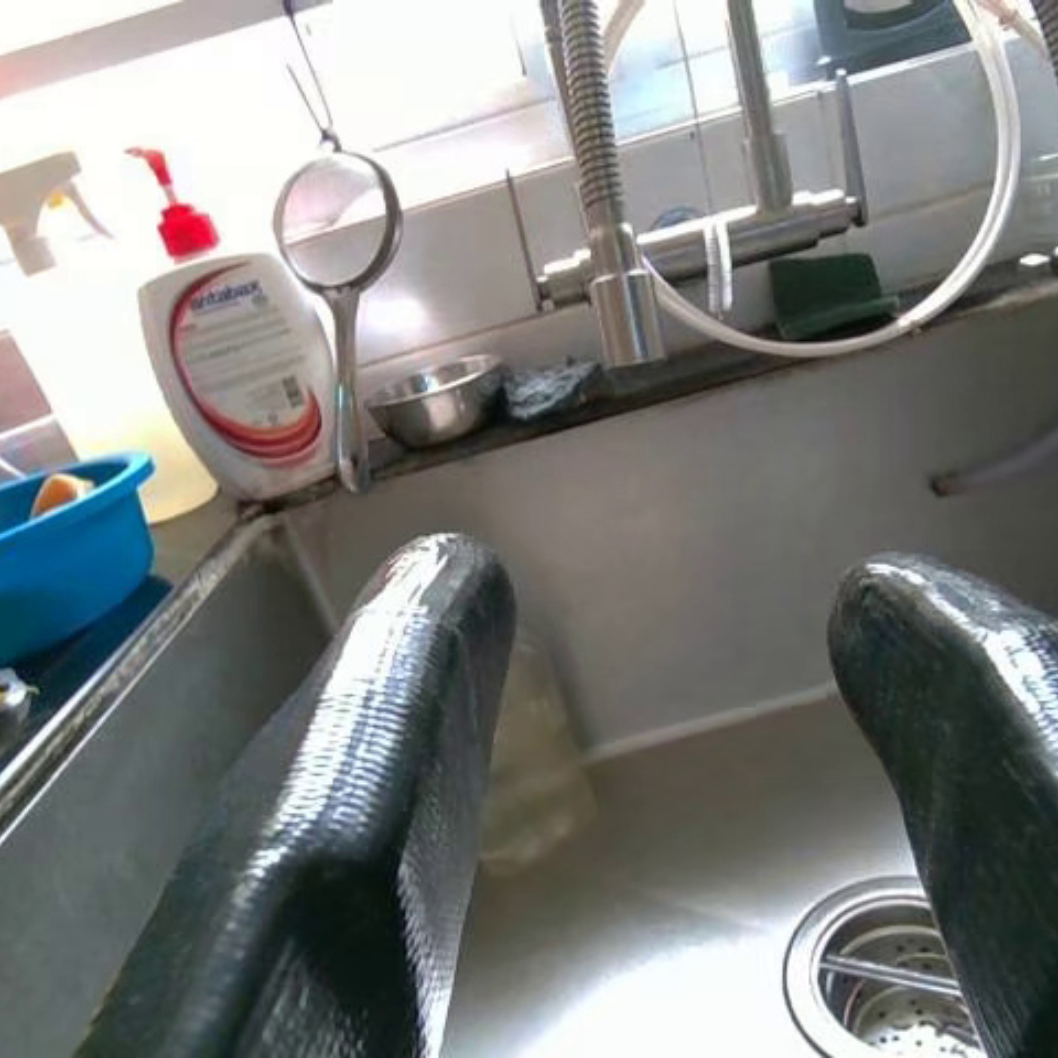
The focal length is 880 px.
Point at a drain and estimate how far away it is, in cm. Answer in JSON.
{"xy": [871, 990], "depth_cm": 40.1}
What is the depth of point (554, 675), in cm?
56.9
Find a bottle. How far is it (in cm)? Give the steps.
Pixel: (241, 353)
Endpoints: (185, 203), (290, 491)
Apparent size = √((290 - 185)² + (491 - 203)²) = 307 px
Actual size ≈ 16.6 cm
Distance = focal length · actual size / apparent size = 880 · 16.6 / 307 = 47.6 cm
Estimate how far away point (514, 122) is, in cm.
59.5
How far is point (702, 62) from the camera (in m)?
0.510
